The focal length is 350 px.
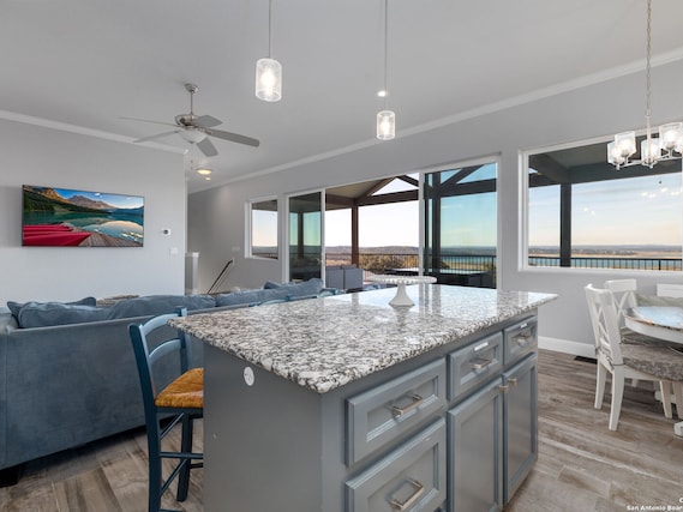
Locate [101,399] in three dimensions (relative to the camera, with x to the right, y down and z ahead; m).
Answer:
(-1.34, 0.80, 1.95)

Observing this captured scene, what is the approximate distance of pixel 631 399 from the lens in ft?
8.48

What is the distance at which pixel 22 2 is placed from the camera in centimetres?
250

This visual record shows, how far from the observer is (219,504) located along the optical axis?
1.08 m

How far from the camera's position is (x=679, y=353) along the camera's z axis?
2213mm

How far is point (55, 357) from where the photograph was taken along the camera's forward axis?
1829 millimetres

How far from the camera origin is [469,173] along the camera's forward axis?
447cm

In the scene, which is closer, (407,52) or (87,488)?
(87,488)

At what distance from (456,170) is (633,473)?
11.9ft

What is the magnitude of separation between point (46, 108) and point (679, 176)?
686cm

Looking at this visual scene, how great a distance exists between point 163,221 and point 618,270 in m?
6.15

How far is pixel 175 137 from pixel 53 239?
2151 millimetres

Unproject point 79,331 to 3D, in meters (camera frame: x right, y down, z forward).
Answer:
(-1.42, 0.41, 1.90)

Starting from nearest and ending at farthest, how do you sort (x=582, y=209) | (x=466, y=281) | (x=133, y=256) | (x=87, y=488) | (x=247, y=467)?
1. (x=247, y=467)
2. (x=87, y=488)
3. (x=582, y=209)
4. (x=466, y=281)
5. (x=133, y=256)

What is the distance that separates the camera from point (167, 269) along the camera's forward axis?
18.8 ft

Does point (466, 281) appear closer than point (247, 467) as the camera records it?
No

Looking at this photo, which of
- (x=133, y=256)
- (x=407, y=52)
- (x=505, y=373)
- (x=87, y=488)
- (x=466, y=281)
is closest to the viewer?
(x=505, y=373)

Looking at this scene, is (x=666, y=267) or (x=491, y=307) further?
(x=666, y=267)

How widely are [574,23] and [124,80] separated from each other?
4.12 metres

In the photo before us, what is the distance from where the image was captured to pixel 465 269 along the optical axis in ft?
14.9

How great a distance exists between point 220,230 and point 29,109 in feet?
15.2

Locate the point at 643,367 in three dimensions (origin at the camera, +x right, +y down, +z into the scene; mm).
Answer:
(1857, 684, 2104)

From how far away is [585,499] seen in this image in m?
1.58
